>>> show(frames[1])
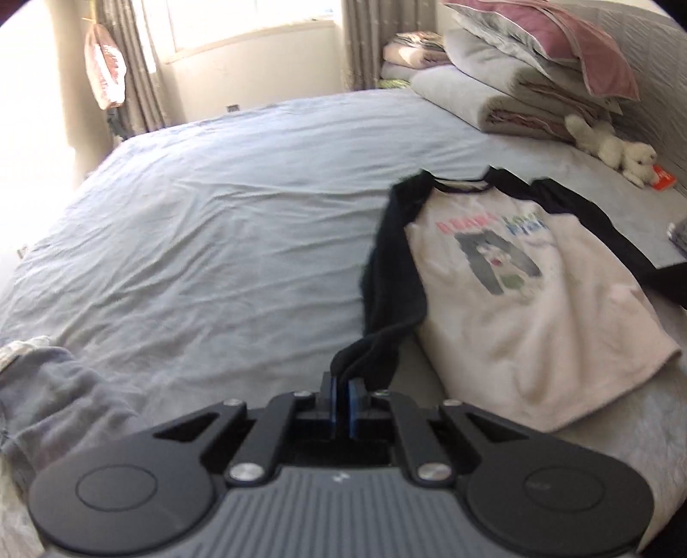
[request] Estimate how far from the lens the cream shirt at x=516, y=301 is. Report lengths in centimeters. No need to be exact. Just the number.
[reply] 33
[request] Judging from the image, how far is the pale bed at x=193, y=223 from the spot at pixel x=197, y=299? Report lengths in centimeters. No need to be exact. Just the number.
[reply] 21
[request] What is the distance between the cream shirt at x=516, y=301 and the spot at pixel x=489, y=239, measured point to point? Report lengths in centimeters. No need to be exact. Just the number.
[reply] 12
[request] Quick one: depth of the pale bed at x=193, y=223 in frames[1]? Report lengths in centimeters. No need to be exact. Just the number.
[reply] 52
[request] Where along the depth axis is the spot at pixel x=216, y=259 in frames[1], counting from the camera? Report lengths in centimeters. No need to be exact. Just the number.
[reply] 44
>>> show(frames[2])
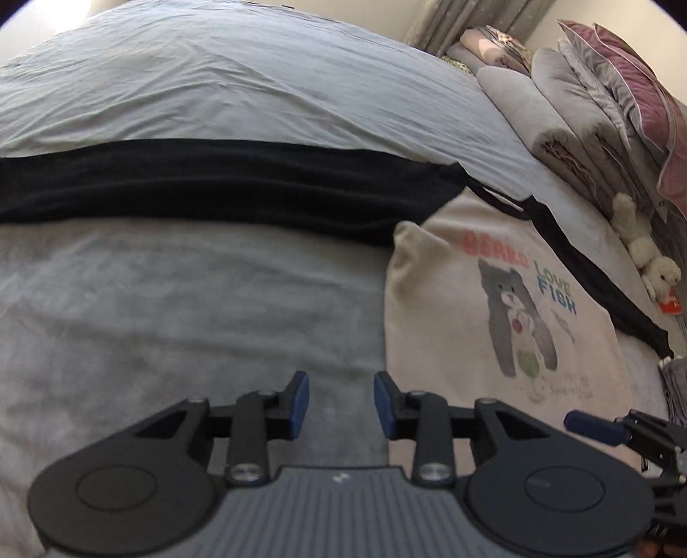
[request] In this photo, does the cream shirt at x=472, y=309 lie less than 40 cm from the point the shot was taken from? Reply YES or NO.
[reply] YES
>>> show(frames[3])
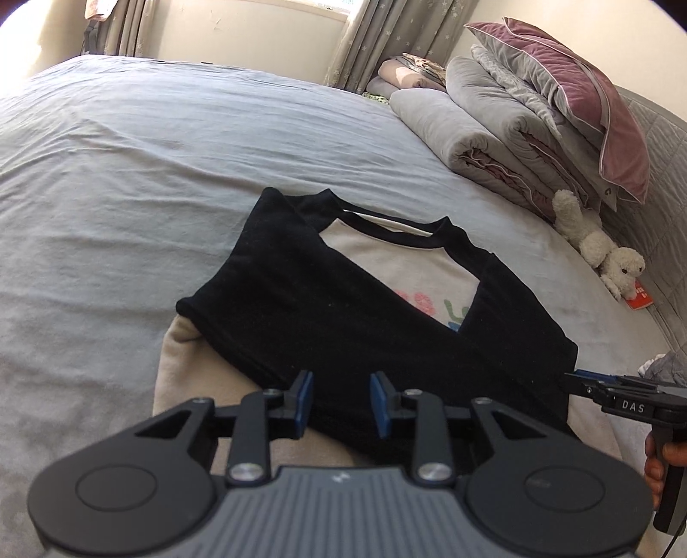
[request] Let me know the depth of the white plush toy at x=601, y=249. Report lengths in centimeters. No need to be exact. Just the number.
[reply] 57
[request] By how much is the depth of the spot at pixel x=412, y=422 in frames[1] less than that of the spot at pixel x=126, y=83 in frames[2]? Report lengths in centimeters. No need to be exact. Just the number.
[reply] 20
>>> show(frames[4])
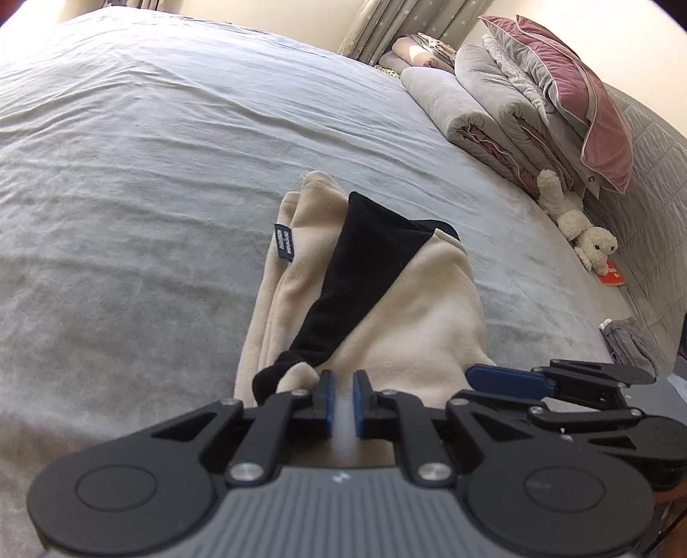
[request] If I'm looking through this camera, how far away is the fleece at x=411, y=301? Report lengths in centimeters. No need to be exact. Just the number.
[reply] 20
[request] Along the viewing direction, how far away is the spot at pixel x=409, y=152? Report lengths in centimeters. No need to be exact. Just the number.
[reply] 52
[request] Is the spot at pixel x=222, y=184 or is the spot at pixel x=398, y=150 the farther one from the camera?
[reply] spot at pixel x=398, y=150
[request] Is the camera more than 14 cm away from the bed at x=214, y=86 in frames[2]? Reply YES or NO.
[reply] YES
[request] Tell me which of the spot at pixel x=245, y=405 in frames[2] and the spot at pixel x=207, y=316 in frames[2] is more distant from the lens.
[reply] spot at pixel x=207, y=316 in frames[2]
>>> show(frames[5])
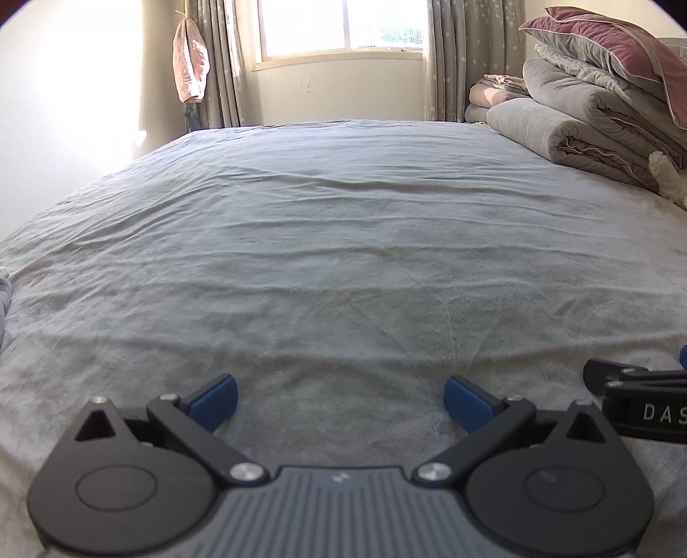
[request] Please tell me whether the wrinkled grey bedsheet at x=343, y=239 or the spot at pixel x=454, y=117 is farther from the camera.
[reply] spot at pixel x=454, y=117
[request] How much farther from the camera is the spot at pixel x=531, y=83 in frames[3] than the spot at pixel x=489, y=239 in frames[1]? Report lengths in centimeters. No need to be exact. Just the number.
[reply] 20
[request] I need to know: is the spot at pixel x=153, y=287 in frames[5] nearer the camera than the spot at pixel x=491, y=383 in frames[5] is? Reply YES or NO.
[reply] NO
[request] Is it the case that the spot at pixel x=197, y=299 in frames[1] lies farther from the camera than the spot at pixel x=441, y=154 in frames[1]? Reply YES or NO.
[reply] NO
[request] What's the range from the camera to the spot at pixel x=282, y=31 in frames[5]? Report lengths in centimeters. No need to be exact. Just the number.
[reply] 183
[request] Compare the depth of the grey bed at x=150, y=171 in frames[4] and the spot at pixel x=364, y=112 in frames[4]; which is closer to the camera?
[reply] grey bed at x=150, y=171 in frames[4]
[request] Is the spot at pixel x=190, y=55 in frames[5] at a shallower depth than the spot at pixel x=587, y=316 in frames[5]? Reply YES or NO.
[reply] NO
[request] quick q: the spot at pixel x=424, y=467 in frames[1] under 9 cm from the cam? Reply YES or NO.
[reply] YES
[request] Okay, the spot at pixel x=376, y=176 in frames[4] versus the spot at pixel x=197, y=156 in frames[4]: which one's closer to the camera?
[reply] spot at pixel x=197, y=156 in frames[4]
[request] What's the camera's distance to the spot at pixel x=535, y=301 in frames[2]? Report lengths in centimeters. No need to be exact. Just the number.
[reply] 30
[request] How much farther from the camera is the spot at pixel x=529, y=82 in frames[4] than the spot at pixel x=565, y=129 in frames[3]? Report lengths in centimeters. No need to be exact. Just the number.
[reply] 14
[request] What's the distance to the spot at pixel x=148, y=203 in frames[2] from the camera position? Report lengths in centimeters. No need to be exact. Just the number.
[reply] 19
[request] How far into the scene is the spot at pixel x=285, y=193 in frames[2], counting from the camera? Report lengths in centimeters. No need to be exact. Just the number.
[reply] 24
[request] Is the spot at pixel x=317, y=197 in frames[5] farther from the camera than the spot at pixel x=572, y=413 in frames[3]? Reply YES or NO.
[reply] YES
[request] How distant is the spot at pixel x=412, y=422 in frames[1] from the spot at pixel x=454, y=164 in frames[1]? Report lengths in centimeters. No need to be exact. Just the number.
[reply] 66
